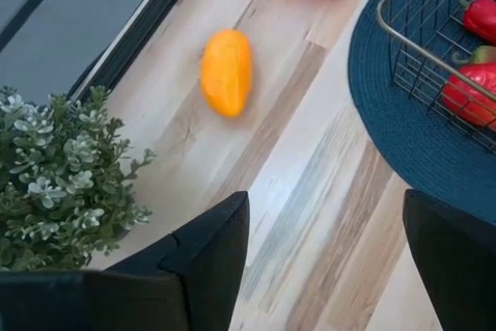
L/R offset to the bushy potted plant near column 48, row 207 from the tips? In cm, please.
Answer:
16.9 cm left to line up with the bushy potted plant near column 48, row 207.
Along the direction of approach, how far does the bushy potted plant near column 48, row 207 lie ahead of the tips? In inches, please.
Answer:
Around 3.6 in forward.
